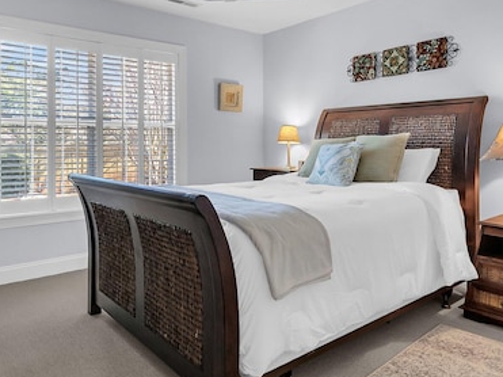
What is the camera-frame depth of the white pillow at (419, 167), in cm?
327.9
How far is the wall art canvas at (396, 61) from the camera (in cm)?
385.4
